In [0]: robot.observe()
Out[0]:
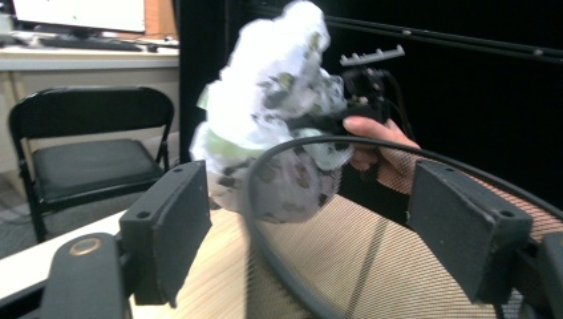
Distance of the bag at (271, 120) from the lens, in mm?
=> 299 mm
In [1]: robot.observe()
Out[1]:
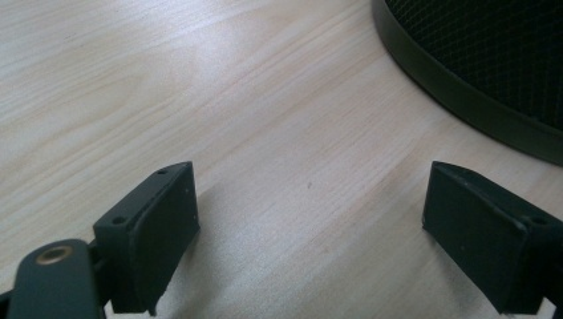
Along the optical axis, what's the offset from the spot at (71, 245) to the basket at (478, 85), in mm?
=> 60 mm
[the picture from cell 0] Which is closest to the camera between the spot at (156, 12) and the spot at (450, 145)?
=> The spot at (450, 145)
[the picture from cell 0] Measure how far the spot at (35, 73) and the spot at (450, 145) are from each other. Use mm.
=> 1722 mm
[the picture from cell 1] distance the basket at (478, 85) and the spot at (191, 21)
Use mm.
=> 147 mm
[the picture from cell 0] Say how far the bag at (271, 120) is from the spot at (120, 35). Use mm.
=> 1787 mm
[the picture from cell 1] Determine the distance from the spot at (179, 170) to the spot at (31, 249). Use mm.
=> 71 mm
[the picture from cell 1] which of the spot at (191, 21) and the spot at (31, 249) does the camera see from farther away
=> The spot at (191, 21)
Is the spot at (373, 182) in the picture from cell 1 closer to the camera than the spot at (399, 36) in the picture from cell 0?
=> Yep
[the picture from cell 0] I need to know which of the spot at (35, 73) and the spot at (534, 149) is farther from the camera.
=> The spot at (35, 73)
